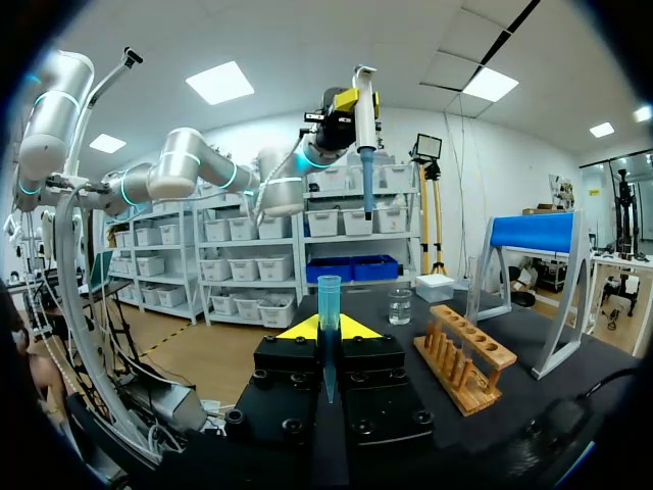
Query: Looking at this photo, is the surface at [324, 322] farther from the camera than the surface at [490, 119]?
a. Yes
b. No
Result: b. No
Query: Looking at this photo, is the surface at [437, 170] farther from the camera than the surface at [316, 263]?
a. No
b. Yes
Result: a. No
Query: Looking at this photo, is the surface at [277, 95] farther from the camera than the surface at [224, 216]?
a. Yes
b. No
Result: b. No
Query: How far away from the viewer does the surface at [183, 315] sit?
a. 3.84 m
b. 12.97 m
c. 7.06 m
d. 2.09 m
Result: d. 2.09 m
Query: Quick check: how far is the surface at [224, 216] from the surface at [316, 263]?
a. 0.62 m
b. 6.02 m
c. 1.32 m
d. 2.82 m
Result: c. 1.32 m
